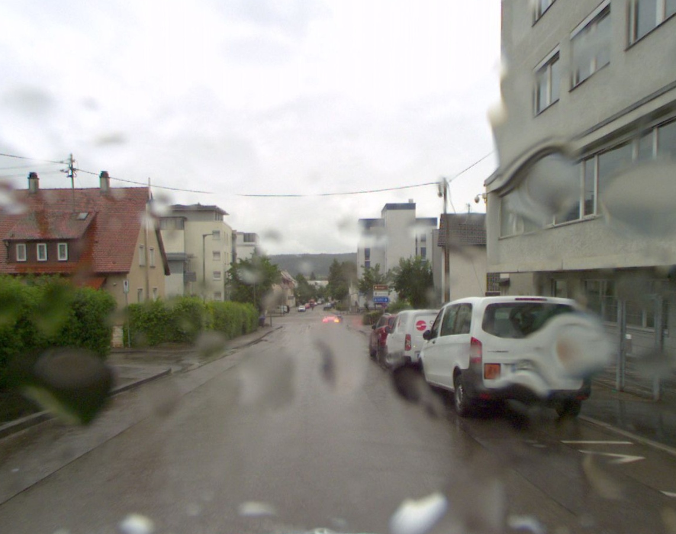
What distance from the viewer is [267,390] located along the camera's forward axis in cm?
1201

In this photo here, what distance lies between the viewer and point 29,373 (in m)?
12.3

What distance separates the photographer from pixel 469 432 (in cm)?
821

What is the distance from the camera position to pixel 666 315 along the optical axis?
1120 centimetres

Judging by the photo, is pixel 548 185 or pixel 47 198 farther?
pixel 47 198

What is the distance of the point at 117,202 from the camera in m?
34.4

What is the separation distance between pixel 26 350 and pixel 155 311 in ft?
56.1

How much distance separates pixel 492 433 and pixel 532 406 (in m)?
0.72

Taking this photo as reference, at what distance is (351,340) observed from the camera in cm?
5151

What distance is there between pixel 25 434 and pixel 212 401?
11.6 ft

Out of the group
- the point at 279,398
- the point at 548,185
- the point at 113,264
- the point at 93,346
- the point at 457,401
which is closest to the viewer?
the point at 457,401

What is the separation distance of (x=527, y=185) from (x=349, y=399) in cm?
1534

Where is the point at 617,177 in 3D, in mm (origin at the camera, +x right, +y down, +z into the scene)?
(9961, -3097, 21634)

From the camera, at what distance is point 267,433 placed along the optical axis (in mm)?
7412

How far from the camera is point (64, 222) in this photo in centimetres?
3273

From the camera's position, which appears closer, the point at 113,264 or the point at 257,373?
the point at 257,373

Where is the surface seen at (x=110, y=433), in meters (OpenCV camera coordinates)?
(-3.22, 2.30, 7.72)

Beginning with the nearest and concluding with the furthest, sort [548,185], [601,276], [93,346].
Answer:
[93,346] → [601,276] → [548,185]

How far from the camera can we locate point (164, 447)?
22.1 ft

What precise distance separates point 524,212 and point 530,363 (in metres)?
15.5

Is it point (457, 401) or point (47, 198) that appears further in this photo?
point (47, 198)

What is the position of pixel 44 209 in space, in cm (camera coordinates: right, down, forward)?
(-1766, -329, 3376)

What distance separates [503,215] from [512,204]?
585mm
